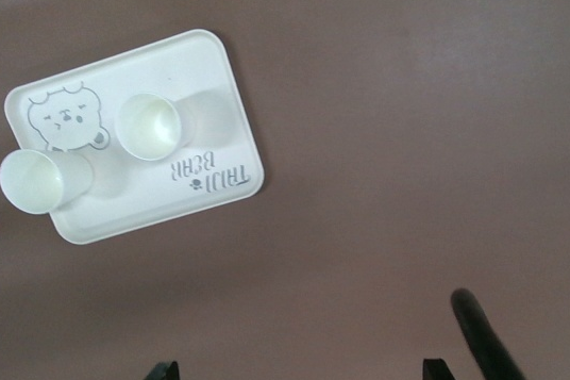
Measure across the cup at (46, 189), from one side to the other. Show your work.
Actual size ~ 7.4 cm
Edges: (46, 150), (46, 212)
Apparent size = 212 - 150 = 62 px
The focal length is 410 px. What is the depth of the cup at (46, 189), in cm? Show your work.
Distance = focal length * actual size / apparent size = 410 * 7.4 / 62 = 48.9 cm
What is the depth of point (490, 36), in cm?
51.0
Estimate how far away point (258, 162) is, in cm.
55.2
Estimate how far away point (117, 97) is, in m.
0.541
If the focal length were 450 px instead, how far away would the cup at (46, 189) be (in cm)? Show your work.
Distance = focal length * actual size / apparent size = 450 * 7.4 / 62 = 53.7 cm
